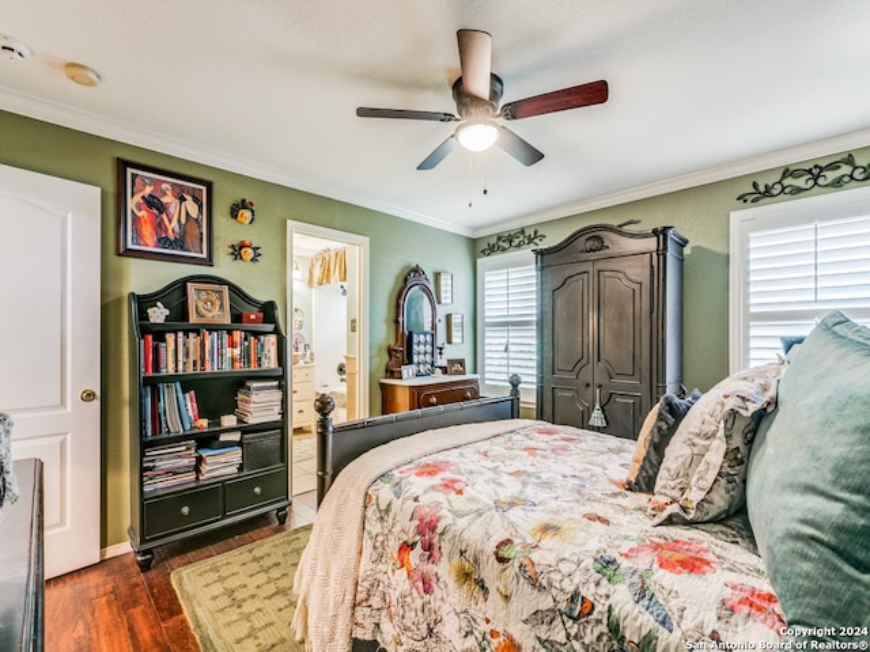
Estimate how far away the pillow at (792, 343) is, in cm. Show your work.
Endpoints: (779, 337), (806, 337)
Real span ≈ 10.4 cm
Span in the image = 806 - 779 = 27 px
Focal length ≈ 400 px
Depth = focal length · real span / span in the image = 400 · 10.4 / 27 = 154.1 cm
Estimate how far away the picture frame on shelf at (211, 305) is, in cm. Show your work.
Endpoints: (187, 303), (229, 303)
Real span ≈ 28.3 cm
Span in the image = 229 - 187 = 42 px
Depth = focal length · real span / span in the image = 400 · 28.3 / 42 = 269.5 cm
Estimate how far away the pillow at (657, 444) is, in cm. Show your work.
Endpoints: (681, 388), (629, 490)
Real span ≈ 40.7 cm
Span in the image = √((681 - 629)² + (490 - 388)²) = 114 px
Depth = focal length · real span / span in the image = 400 · 40.7 / 114 = 142.8 cm
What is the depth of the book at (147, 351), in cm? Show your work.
Endpoints: (147, 333), (147, 374)
Real span ≈ 23.6 cm
Span in the image = 374 - 333 = 41 px
Depth = focal length · real span / span in the image = 400 · 23.6 / 41 = 230.2 cm
